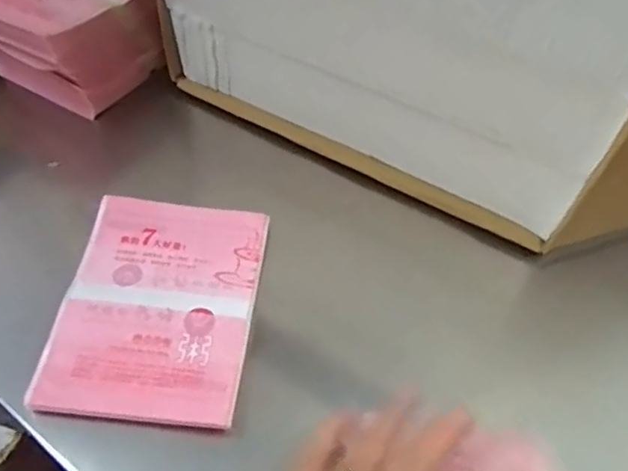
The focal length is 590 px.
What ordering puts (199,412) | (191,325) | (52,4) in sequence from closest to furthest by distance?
(199,412), (191,325), (52,4)

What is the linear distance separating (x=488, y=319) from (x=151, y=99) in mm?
360

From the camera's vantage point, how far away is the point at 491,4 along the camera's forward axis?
42.0 cm

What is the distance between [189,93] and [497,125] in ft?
0.90

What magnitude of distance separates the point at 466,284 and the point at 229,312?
0.746 ft

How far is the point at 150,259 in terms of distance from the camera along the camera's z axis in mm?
417

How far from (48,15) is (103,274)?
0.734 feet

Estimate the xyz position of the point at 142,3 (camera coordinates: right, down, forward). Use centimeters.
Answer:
(-14.6, -19.8, 50.0)

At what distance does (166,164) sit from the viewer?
0.59 metres

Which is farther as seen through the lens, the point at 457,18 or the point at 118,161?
the point at 118,161

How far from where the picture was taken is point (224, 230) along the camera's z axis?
42.8cm

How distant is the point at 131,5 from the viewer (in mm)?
492

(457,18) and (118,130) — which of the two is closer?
(457,18)

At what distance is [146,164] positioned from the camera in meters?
0.58

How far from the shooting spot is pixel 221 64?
51.6 centimetres

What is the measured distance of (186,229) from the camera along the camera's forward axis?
0.43 m

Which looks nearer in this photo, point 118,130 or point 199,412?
point 199,412

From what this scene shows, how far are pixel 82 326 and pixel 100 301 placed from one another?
0.064 feet

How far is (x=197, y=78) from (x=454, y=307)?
12.21 inches

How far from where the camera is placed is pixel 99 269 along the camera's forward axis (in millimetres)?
408

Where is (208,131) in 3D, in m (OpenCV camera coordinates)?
(-0.101, -0.099, 0.559)

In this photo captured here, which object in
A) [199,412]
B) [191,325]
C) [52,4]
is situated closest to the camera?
[199,412]

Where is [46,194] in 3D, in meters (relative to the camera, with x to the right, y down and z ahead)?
(-0.292, -0.044, 0.637)
